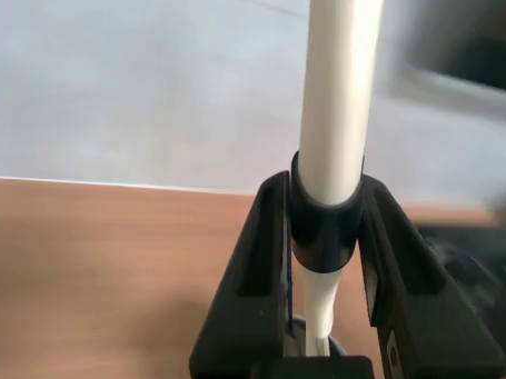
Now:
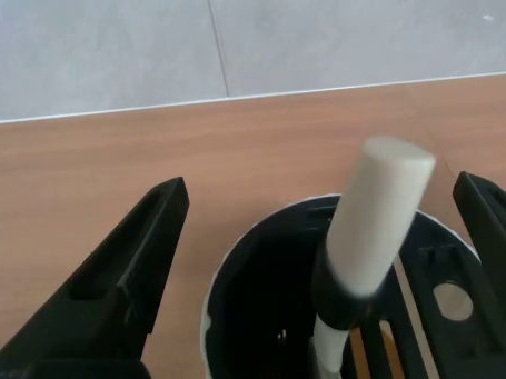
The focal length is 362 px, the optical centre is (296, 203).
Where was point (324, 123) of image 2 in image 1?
[231, 219]
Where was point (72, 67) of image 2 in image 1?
[1, 133]
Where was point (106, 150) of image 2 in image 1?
[31, 222]
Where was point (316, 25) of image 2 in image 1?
[235, 143]
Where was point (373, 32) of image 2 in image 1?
[275, 155]
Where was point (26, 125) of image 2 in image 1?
out of view
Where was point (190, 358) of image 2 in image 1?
out of view
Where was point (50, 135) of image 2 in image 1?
out of view
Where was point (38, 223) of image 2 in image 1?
out of view
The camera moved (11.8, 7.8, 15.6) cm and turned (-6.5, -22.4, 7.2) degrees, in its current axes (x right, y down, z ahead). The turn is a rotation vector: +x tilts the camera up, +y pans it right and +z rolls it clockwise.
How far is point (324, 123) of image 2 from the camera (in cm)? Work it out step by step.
Match in image 1: (231, 219)
Lens distortion: small
Without the rotation = (231, 219) rotated by (6.5, 22.4, -7.2) degrees = (374, 176)
Parallax in y = 176 - 123 = 53 px
Pixels from centre = 176 - 203 = -27 px
Depth = (focal length * move down - pixels from centre * move ahead) / parallax = (362 * 7.8 - (-27) * 15.6) / 53 = (2823.6 - (-421.2)) / 53 = 3244.8 / 53 = 61.2 cm
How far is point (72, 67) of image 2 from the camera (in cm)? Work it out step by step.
Match in image 1: (1, 133)
Lens distortion: too large to triangulate
Depth by eye ≈ 60.1 cm
